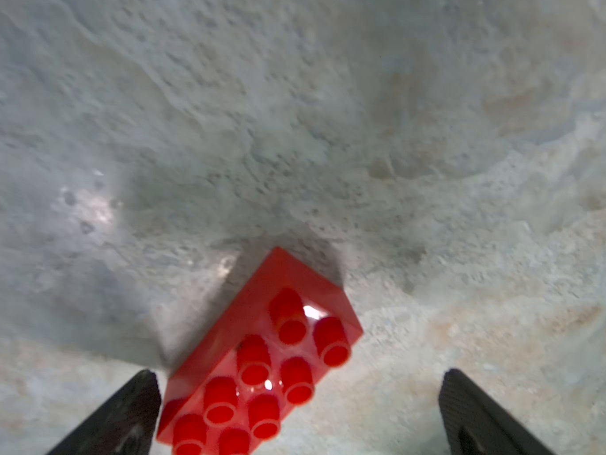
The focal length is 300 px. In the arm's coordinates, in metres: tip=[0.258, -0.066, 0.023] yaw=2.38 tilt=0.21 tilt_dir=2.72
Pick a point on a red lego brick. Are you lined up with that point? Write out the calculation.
Red lego brick: pixel (260, 363)
Going straight down, the gripper lands at: (299, 381)
Offset right in the picture ≈ -0.012 m
Offset up in the picture ≈ 0.019 m
Picture right, in the arm's axes = (cos(yaw), sin(yaw)) = (cos(2.38), sin(2.38)) = (-0.724, 0.690)
Picture up, in the arm's axes = (-sin(yaw), cos(yaw)) = (-0.690, -0.724)
Move = offset right × picture right + offset up × picture up = -0.012 × (-0.724, 0.690) + 0.019 × (-0.690, -0.724) = (-0.004, -0.022) m
New position = tip + move = (0.258, -0.066) + (-0.004, -0.022) = (0.254, -0.088) m
Length of the move = √((-0.004)² + (-0.022)²) = 0.022 m
Lined up (within 0.02 m)? 0.022 ≥ 0.02, so no
